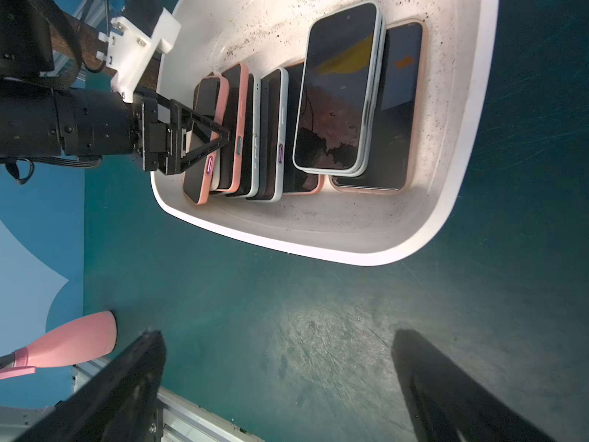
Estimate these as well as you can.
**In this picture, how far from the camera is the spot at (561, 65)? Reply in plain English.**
Roughly 196 millimetres from the viewpoint.

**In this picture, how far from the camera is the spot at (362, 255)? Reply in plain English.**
Roughly 183 millimetres from the viewpoint.

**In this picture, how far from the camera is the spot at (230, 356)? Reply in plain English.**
Roughly 350 millimetres from the viewpoint.

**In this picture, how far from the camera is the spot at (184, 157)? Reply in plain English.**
Roughly 246 millimetres from the viewpoint.

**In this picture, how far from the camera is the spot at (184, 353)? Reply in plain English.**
Roughly 400 millimetres from the viewpoint.

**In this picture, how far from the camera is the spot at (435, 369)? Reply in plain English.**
Roughly 76 millimetres from the viewpoint.

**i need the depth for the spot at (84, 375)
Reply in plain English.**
It's roughly 592 millimetres from the lens.

